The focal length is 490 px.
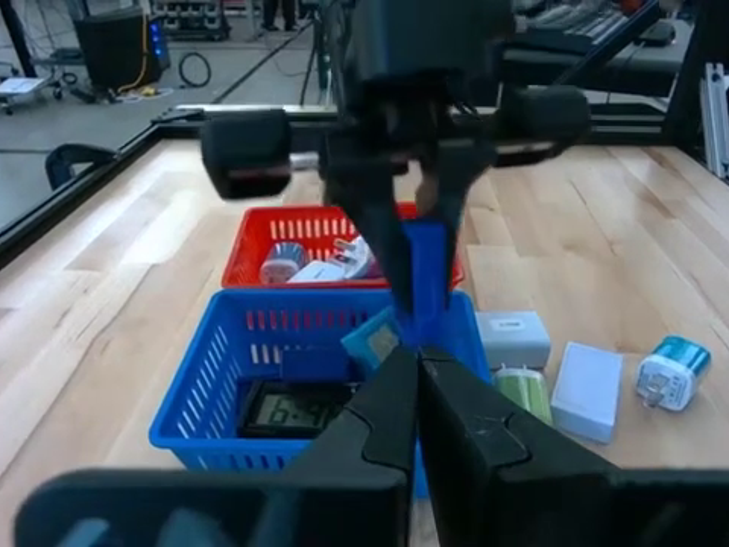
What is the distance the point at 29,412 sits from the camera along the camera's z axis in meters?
0.294

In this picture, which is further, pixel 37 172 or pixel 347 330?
pixel 37 172

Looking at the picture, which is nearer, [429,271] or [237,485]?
[237,485]

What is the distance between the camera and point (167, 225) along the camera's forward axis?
487 millimetres

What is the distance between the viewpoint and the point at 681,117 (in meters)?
0.645

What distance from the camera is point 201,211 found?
512 millimetres

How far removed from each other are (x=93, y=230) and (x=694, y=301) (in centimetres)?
53.5

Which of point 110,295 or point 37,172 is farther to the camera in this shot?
point 37,172

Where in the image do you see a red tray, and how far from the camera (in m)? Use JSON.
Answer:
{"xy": [293, 245], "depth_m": 0.394}

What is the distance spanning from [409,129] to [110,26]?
396.2cm

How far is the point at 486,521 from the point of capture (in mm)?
62

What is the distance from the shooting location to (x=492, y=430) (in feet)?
0.218

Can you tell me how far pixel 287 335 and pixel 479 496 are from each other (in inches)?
9.86

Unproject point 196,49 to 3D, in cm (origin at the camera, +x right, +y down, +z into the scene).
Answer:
(-163.6, -218.5, 481.6)

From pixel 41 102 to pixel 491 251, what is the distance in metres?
4.385

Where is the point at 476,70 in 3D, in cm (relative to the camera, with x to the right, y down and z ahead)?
(4.2, -7.6, 18.3)

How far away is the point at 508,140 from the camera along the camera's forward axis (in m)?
0.250

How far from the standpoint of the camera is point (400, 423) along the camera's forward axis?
0.069 metres
